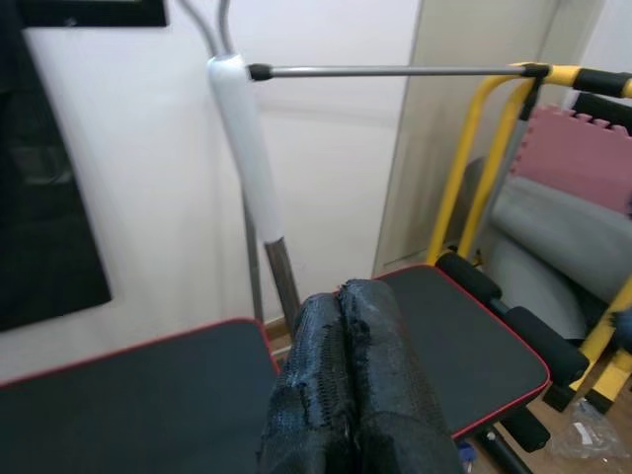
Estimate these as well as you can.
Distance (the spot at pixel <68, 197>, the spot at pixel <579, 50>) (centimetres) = 132.3
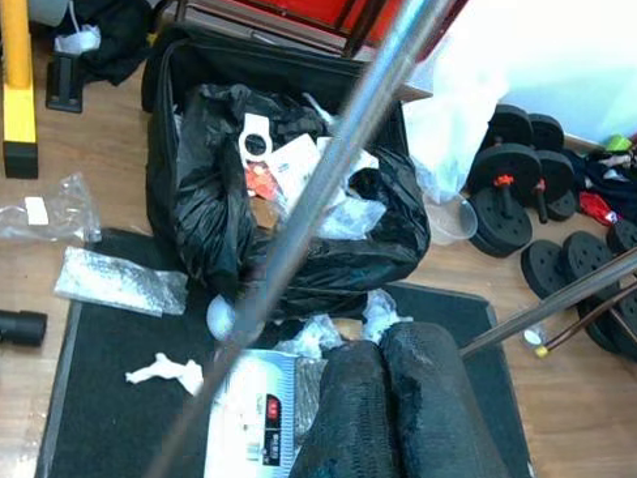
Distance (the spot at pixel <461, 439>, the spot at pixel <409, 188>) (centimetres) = 94.1
